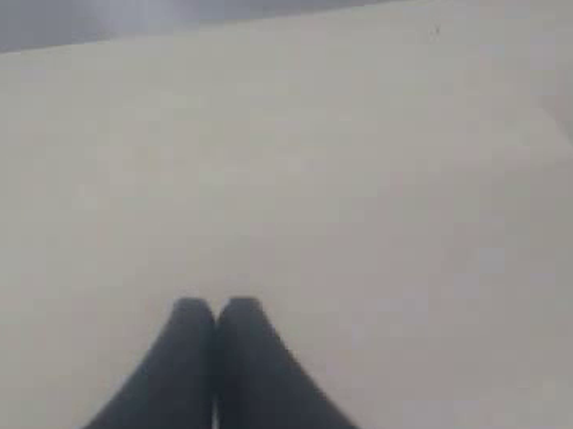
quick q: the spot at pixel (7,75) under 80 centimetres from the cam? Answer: yep
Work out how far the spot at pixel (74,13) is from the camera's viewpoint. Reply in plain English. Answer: Roughly 69.7 centimetres from the viewpoint.
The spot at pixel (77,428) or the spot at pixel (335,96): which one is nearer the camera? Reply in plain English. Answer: I'd say the spot at pixel (77,428).
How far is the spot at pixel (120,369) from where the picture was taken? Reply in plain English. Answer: Around 37.1 centimetres.
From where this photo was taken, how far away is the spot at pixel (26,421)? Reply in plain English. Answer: It's about 34.9 centimetres away.
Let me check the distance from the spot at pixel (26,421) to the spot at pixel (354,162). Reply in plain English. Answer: About 25.1 centimetres apart.
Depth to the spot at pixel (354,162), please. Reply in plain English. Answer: Approximately 49.9 centimetres.
